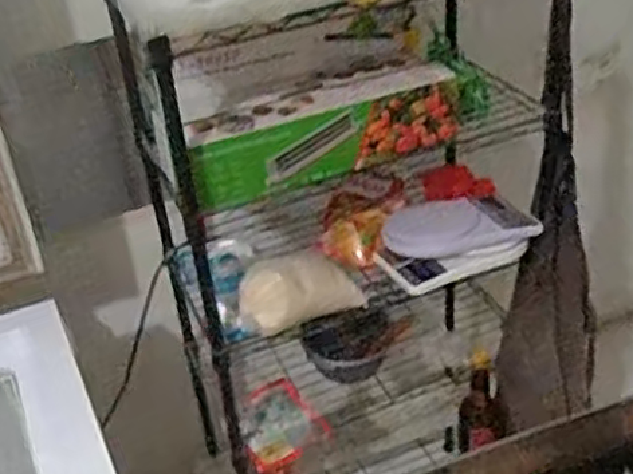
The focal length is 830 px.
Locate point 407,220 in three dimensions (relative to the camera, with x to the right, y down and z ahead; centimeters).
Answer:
(13.2, -2.4, 121.8)

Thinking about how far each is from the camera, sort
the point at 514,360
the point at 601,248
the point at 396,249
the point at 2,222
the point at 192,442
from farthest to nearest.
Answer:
1. the point at 601,248
2. the point at 192,442
3. the point at 514,360
4. the point at 396,249
5. the point at 2,222

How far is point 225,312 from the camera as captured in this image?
114.0cm

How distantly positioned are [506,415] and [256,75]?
0.727 m

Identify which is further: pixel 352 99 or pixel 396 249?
pixel 396 249

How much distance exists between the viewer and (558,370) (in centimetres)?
135.2

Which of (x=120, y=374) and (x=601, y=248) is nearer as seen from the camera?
(x=120, y=374)

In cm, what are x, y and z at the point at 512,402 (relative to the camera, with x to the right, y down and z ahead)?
(32.3, 27.2, 138.3)

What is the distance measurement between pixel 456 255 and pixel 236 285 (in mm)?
322

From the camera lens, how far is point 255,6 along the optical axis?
2.885 feet

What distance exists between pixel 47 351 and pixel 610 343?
146.5 cm

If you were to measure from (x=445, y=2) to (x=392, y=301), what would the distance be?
0.467m

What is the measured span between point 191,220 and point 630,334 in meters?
1.400

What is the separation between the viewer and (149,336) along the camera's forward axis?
1472mm

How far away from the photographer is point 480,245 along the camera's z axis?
47.35 inches

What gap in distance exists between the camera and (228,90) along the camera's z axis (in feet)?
3.599

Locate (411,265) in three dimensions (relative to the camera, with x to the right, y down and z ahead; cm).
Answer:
(13.8, 4.2, 122.1)

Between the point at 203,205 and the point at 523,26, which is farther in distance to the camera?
the point at 523,26

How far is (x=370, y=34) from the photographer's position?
1.150 m

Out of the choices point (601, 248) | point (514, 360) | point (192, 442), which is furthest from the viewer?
point (601, 248)

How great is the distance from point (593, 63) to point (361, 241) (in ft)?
2.226

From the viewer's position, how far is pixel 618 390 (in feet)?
6.554

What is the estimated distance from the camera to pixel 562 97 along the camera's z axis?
3.696 feet
